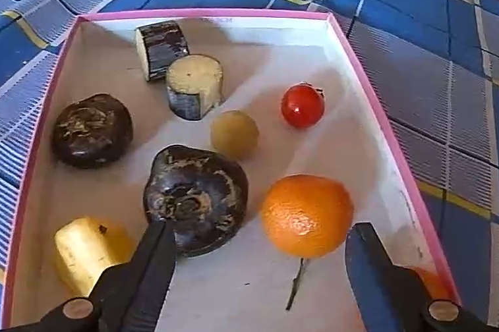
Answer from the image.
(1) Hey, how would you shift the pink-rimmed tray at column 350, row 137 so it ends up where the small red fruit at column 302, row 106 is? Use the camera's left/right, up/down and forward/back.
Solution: Left 3.1cm, up 1.8cm, back 1.2cm.
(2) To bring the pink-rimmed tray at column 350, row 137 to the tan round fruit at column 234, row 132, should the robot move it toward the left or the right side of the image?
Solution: Left.
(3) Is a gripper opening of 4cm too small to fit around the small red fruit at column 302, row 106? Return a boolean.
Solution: False
